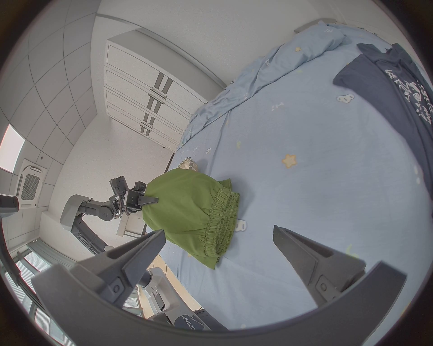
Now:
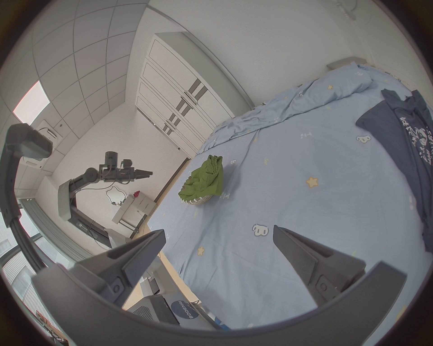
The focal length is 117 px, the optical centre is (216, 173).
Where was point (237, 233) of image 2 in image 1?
hidden
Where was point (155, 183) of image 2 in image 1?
hidden
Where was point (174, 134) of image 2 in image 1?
[153, 133]
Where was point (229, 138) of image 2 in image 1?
[203, 126]
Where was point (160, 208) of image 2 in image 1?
hidden
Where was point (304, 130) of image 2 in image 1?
[275, 100]
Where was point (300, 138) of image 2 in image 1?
[272, 110]
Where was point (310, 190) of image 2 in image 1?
[288, 171]
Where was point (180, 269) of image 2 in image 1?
[177, 273]
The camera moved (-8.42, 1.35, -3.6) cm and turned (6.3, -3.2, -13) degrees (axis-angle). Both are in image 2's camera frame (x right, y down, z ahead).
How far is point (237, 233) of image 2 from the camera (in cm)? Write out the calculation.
Match in image 1: hidden, so can't triangulate
Depth ≈ 33.8 cm
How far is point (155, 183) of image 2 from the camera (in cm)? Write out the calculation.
Match in image 1: hidden, so can't triangulate
Depth ≈ 318.4 cm
